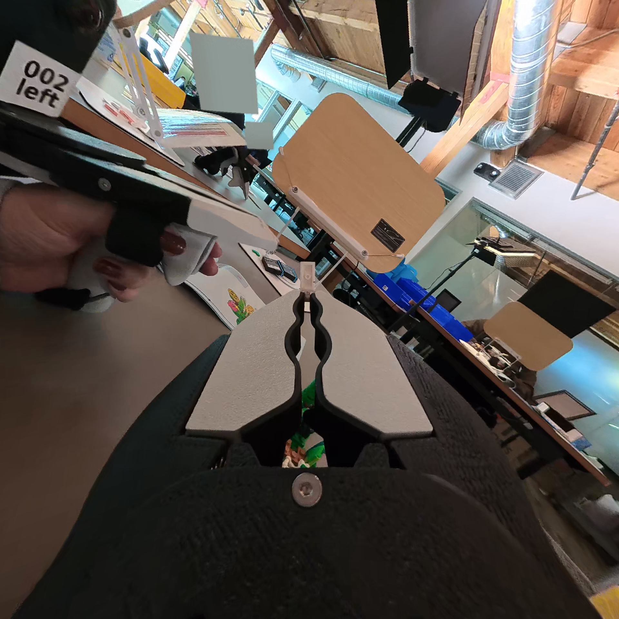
Question: Check which of point (x=205, y=324) and point (x=26, y=391) is farther from the camera.
Answer: In this photo, of point (x=205, y=324) and point (x=26, y=391), the more distant one is point (x=205, y=324).

Question: i need the depth for point (x=91, y=127)
Give it in mm.
Answer: The camera depth at point (x=91, y=127) is 406 millimeters.

Question: Work out how far point (x=188, y=258) is from the camera's viewpoint. Give it in mm.
Answer: From the viewpoint of this photo, point (x=188, y=258) is 160 millimeters away.

Question: How much distance separates the camera from point (x=35, y=161) (mm)?
Answer: The depth of point (x=35, y=161) is 117 millimeters.

Question: Is point (x=195, y=297) more in the foreground than point (x=611, y=136)?
Answer: Yes

